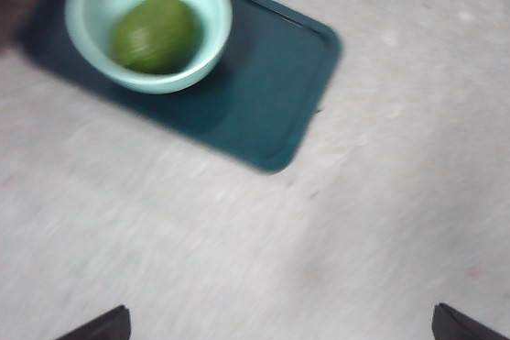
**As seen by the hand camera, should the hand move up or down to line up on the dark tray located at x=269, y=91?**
Up.

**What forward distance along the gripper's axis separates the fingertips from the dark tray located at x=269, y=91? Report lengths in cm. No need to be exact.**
31cm.

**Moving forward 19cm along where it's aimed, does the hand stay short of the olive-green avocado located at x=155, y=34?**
Yep.

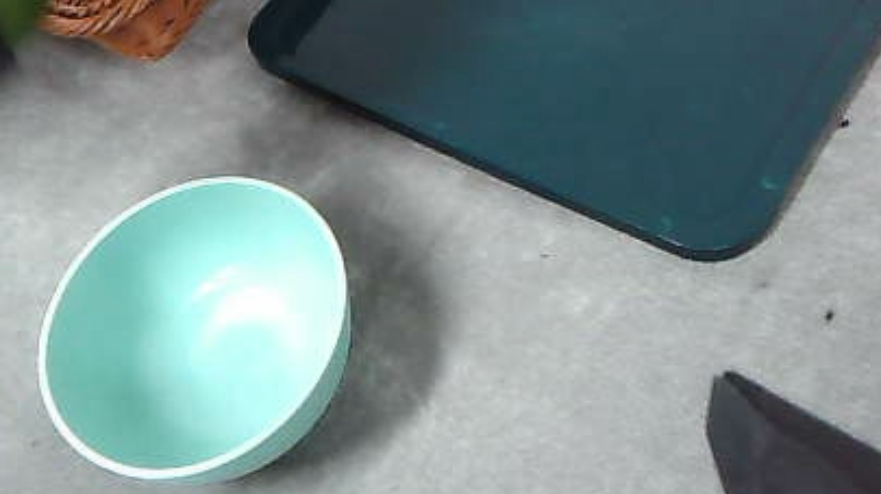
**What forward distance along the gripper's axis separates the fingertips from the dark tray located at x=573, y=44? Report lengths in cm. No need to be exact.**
33cm.

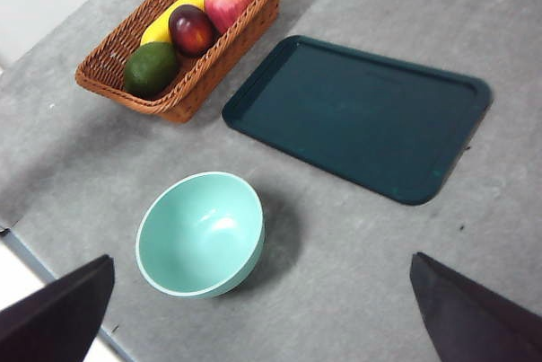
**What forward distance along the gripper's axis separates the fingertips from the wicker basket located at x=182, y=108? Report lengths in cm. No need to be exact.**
39cm.

